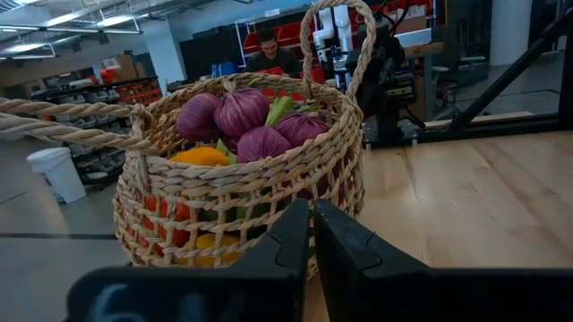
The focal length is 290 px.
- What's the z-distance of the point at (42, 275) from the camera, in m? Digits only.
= 1.995
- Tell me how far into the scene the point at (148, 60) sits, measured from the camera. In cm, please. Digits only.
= 564.3
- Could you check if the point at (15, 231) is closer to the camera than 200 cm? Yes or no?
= no
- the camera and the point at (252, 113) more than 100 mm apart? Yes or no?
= yes
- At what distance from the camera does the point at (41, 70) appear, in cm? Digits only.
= 540.6
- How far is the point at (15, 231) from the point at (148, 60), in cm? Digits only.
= 387.4
